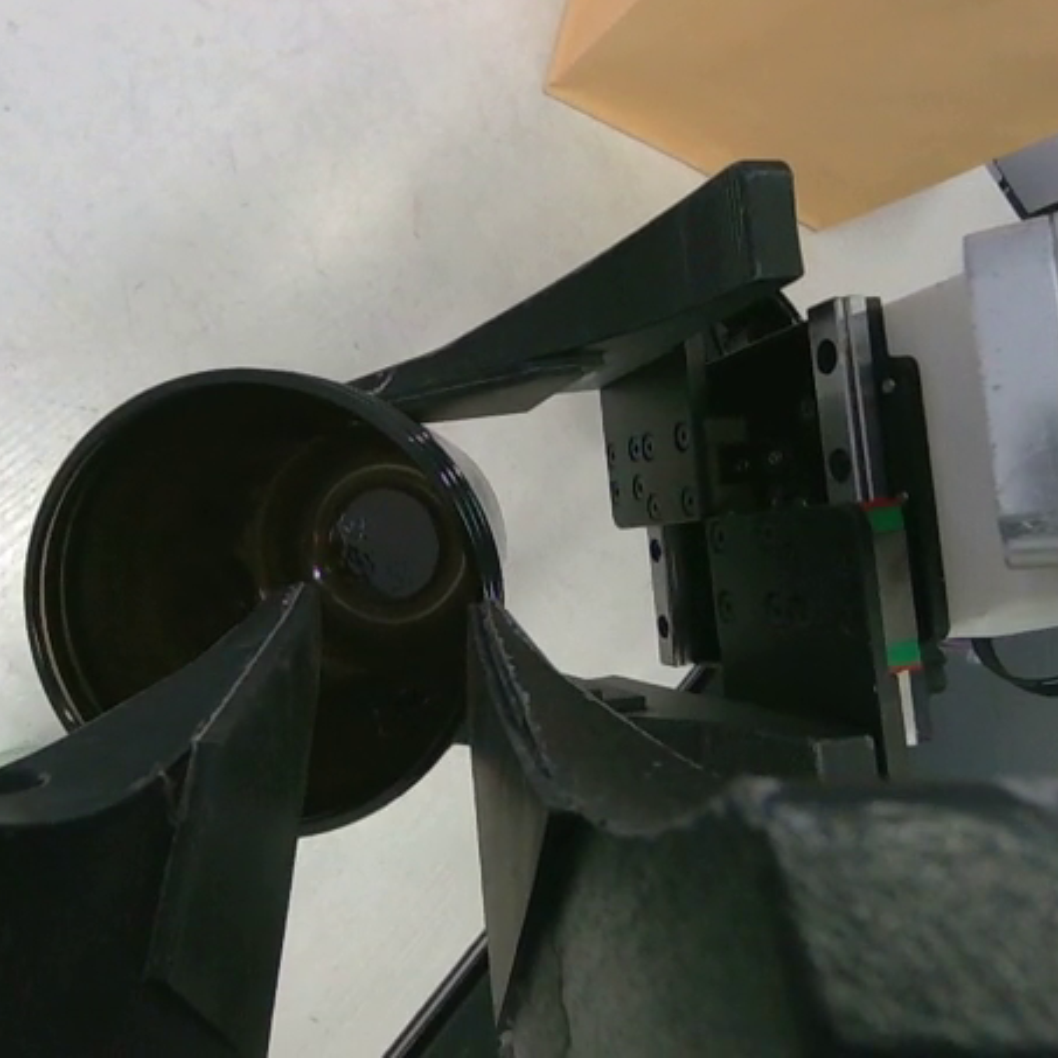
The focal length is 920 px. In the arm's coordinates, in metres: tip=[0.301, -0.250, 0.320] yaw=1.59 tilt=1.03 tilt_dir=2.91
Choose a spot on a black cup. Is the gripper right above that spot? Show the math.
Black cup: at (230, 486)
Spot straight below the gripper: (176, 602)
Offset right in the image ≈ -0.011 m, ignoring height (the point only appears right of the landing spot because of the viewpoint)
Offset up in the image ≈ 0.030 m
Image right, in the arm's axes = (cos(yaw), sin(yaw)) = (cos(1.59), sin(1.59)) = (-0.019, 1.000)
Image up, in the arm's axes = (-sin(yaw), cos(yaw)) = (-1.000, -0.019)
Move = offset right × image right + offset up × image up = -0.011 × (-0.019, 1.000) + 0.030 × (-1.000, -0.019) = (-0.030, -0.012) m
Target = tip + move = (0.301, -0.250) + (-0.030, -0.012) = (0.271, -0.262) m
Distance to move = √((-0.030)² + (-0.012)²) = 0.032 m
Lined up (within 0.02 m)? 0.032 ≥ 0.02, so no
